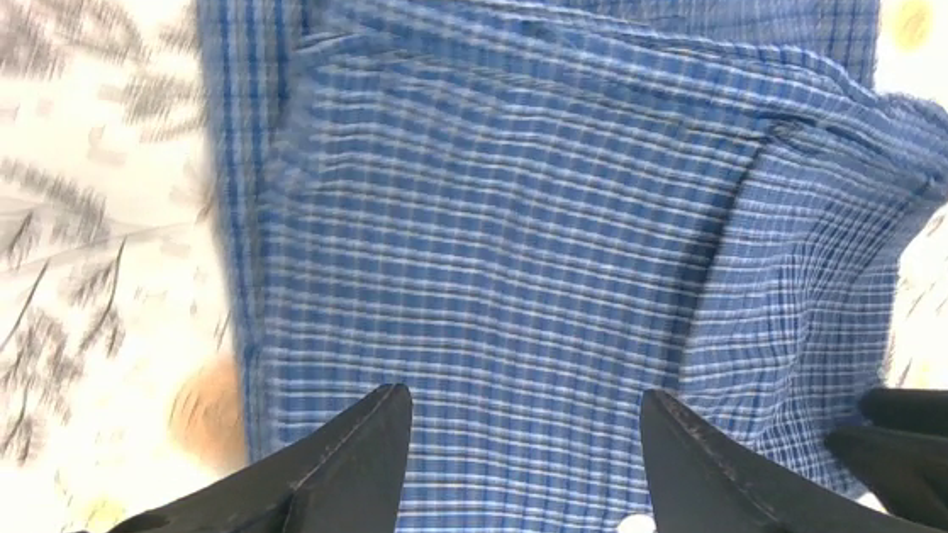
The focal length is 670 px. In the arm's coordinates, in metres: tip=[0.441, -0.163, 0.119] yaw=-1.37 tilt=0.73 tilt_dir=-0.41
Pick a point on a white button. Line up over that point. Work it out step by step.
White button: pixel (635, 528)
Where the gripper would land: (413, 312)
Offset right in the picture ≈ 0.090 m
Offset up in the picture ≈ -0.106 m
Picture right, in the arm's axes = (cos(yaw), sin(yaw)) = (cos(-1.37), sin(-1.37)) = (0.199, -0.980)
Picture up, in the arm's axes = (-sin(yaw), cos(yaw)) = (0.980, 0.199)
Move = offset right × picture right + offset up × picture up = 0.090 × (0.199, -0.980) + (-0.106) × (0.980, 0.199) = (-0.086, -0.109) m
New position = tip + move = (0.441, -0.163) + (-0.086, -0.109) = (0.355, -0.272) m
Length of the move = √((-0.086)² + (-0.109)²) = 0.139 m
Lined up to begin with (within 0.02 m)? 0.139 ≥ 0.02, so no
